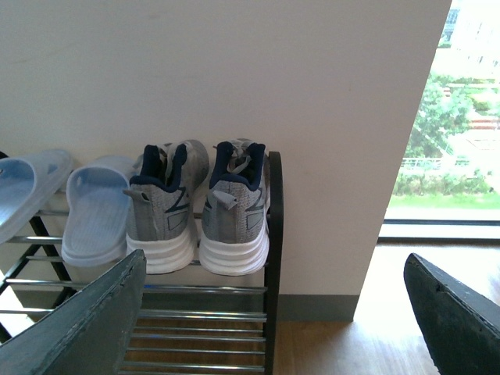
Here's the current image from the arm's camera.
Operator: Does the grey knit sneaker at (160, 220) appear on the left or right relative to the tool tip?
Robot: Left.
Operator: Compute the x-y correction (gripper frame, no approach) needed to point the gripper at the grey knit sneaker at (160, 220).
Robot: Left: 0.111 m, down: 0.138 m.
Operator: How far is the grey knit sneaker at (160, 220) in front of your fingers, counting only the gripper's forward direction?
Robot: 0.216 m.
